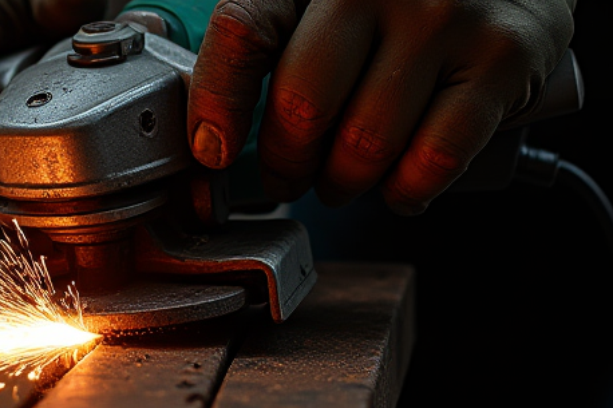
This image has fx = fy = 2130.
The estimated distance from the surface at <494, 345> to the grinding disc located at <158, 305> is 0.39 meters.
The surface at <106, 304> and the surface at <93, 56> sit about 0.11 meters from each other.
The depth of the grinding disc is 0.90 meters.
